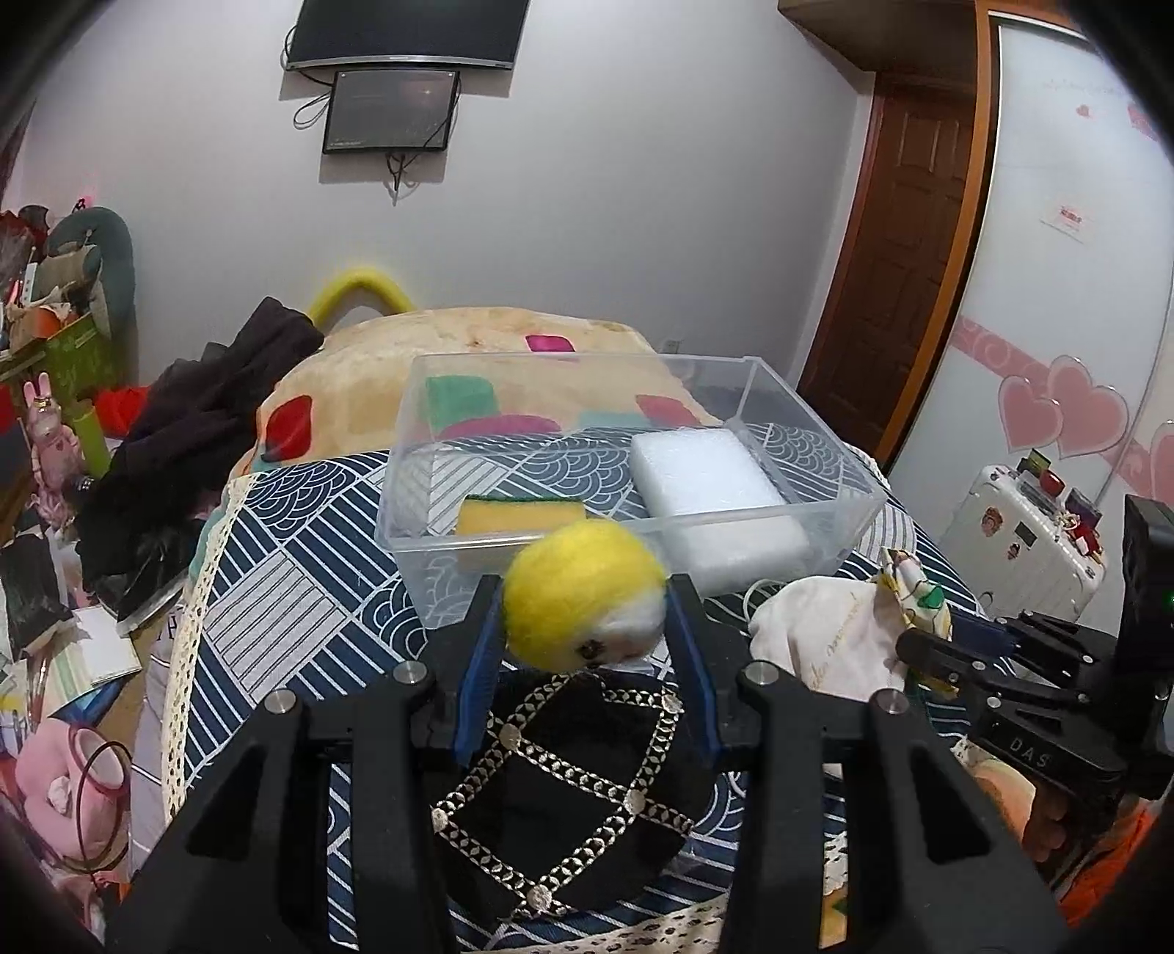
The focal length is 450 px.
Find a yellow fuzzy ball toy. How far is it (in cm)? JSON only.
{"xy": [585, 591], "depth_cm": 10.4}
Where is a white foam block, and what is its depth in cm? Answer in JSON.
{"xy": [687, 472], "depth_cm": 27.5}
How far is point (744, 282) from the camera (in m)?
1.856
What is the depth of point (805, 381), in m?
2.205
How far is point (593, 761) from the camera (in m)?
0.129
